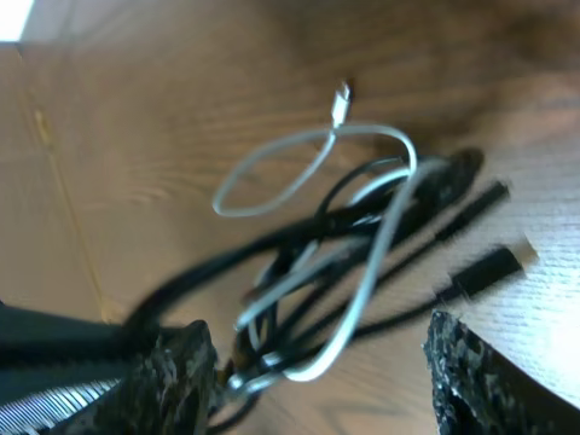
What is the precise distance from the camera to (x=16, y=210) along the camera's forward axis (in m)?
0.806

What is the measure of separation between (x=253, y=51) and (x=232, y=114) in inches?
2.31

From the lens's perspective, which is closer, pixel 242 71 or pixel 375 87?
pixel 375 87

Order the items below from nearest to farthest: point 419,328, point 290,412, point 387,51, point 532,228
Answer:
point 532,228 → point 387,51 → point 419,328 → point 290,412

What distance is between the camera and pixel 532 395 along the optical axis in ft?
0.195

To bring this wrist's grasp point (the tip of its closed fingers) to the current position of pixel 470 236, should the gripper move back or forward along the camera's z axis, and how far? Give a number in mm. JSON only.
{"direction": "forward", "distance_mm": 111}

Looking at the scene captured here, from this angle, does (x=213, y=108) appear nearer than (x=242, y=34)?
No

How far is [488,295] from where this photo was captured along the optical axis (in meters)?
0.208

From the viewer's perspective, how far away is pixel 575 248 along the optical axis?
17.0cm

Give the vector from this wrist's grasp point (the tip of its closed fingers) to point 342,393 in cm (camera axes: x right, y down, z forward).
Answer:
(4.0, 11.6, 23.8)

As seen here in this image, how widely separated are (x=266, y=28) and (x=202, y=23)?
0.273ft

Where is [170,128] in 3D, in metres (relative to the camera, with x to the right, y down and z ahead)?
(-0.125, -0.094, 0.422)

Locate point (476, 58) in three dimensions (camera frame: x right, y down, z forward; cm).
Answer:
(8.8, -7.5, 17.9)

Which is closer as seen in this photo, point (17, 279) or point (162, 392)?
point (162, 392)

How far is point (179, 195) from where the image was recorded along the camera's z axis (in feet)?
1.488

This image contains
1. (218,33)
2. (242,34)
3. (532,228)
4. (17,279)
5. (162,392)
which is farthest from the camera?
(17,279)

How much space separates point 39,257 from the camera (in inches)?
32.61

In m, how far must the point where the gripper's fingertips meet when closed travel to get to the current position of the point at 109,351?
0.061

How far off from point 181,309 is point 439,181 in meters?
0.440

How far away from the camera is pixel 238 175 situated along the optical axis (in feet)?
1.161

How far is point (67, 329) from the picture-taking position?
0.401 feet

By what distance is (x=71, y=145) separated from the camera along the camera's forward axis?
71.9 cm

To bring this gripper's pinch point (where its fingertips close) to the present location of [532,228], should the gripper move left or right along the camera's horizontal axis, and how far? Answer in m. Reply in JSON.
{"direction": "right", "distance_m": 0.112}

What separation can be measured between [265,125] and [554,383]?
24.8 centimetres

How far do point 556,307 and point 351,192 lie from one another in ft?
0.435

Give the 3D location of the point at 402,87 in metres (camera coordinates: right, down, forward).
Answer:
(0.062, -0.071, 0.211)

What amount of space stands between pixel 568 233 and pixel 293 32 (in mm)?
200
